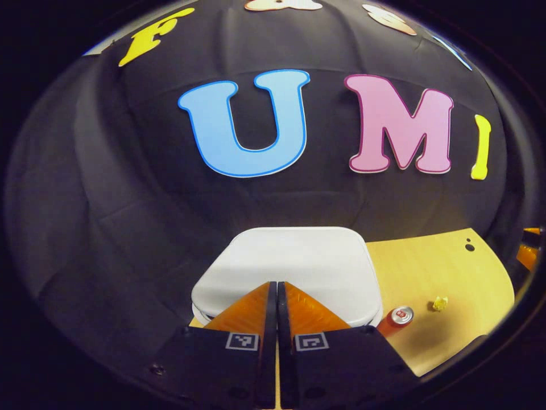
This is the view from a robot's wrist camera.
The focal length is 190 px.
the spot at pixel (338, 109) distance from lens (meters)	0.370
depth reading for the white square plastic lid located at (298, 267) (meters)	0.200
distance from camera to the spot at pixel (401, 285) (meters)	0.410
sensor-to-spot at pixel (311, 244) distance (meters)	0.244
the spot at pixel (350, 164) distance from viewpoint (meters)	0.447
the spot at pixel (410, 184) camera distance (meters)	0.439
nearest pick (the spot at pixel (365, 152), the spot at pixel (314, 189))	spot at pixel (365, 152)
